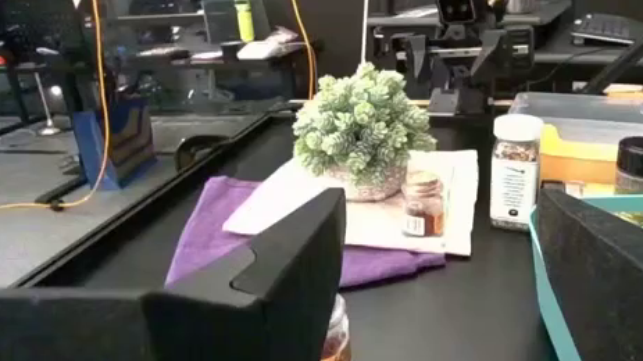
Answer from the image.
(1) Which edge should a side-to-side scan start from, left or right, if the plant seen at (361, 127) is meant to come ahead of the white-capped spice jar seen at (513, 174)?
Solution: Left
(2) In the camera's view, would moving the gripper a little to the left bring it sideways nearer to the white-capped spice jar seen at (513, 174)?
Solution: No
